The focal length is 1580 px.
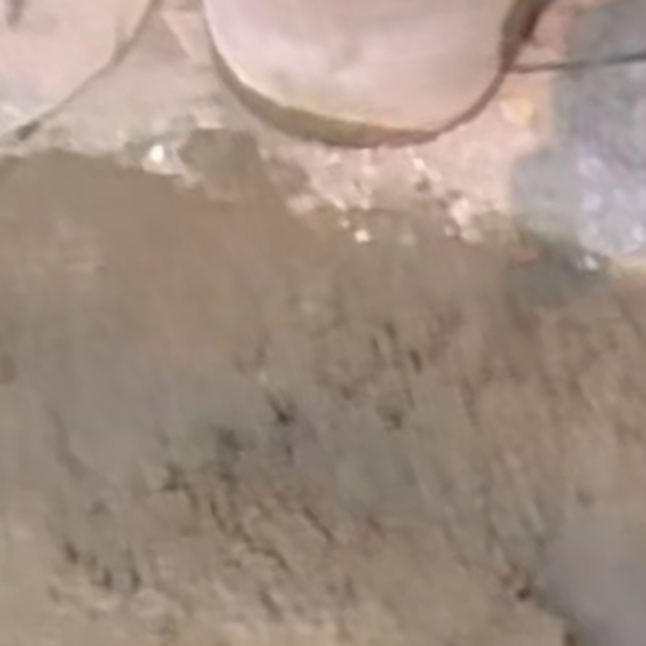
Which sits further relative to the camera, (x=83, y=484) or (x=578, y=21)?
(x=578, y=21)

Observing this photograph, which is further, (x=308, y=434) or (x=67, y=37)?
(x=67, y=37)

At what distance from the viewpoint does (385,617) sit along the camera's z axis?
79.5 cm

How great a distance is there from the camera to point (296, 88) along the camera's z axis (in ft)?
3.131

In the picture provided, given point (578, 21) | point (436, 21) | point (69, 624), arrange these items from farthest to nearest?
point (578, 21)
point (436, 21)
point (69, 624)

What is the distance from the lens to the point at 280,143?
3.263ft

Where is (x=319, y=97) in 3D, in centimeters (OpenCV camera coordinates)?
(-0.2, -13.7, 95.9)

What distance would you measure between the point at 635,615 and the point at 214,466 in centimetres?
22.3

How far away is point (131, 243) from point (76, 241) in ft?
0.105

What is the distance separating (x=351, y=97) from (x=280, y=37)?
65 mm

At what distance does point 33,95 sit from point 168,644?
43.2 cm

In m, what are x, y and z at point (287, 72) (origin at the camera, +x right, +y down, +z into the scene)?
(-0.021, -0.150, 0.941)

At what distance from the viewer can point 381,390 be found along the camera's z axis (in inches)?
32.77

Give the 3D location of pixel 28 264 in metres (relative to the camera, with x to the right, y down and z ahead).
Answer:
(-0.170, -0.034, 0.909)

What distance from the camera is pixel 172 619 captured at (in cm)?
78.8

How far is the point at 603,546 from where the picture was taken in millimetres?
823

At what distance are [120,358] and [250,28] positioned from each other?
0.211 m

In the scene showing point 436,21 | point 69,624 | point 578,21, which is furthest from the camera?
point 578,21

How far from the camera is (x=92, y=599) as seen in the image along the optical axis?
2.619ft

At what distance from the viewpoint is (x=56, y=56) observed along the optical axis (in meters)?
1.068

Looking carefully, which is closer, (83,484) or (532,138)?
(83,484)

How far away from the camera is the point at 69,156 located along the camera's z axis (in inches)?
37.94

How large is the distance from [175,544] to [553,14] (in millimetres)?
481
